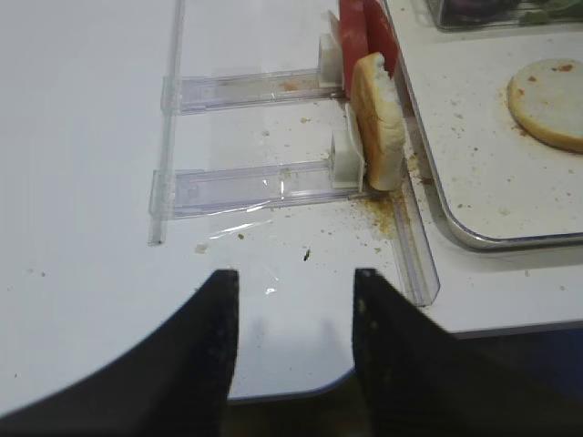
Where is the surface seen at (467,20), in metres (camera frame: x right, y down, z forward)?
(0.170, -0.172, 0.436)

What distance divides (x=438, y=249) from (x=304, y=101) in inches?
7.14

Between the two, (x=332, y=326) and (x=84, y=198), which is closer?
(x=332, y=326)

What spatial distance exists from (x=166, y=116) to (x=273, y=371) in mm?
246

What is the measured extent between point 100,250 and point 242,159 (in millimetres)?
131

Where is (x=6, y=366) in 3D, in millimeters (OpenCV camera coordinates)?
(-187, 110, 294)

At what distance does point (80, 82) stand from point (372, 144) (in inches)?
11.83

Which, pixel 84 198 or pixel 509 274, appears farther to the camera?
pixel 84 198

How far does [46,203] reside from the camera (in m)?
0.362

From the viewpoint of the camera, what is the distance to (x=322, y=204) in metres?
0.350

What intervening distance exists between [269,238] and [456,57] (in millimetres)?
252

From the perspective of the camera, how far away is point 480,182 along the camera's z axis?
1.129ft

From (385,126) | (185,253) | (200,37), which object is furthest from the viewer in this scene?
(200,37)

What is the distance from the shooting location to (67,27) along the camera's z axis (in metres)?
0.484

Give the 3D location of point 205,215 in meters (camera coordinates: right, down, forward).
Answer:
(-0.068, 0.014, 0.350)

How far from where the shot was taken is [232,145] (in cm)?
38.7

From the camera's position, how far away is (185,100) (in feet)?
1.369

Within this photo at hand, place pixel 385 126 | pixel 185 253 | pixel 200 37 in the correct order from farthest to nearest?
pixel 200 37 → pixel 185 253 → pixel 385 126

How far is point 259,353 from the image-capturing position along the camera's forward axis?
29.0 centimetres

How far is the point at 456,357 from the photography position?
2.94 inches

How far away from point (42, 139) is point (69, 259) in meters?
0.130

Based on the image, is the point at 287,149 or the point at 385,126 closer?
the point at 385,126

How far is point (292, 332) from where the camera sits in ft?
0.970
